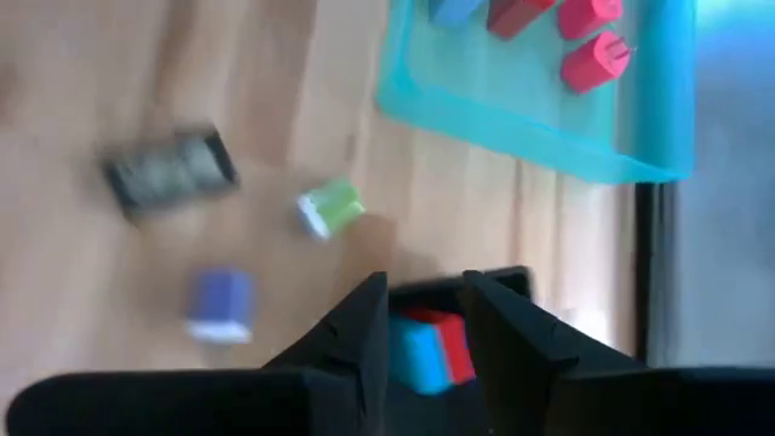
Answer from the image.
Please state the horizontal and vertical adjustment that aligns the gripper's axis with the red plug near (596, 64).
Right: 15.9 centimeters; up: 6.1 centimeters

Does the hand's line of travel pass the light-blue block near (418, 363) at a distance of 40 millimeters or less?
No

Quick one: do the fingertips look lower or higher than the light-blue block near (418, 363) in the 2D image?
Higher

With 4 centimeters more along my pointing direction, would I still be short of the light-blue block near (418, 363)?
Yes

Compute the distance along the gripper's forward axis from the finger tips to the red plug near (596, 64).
25.8 centimeters

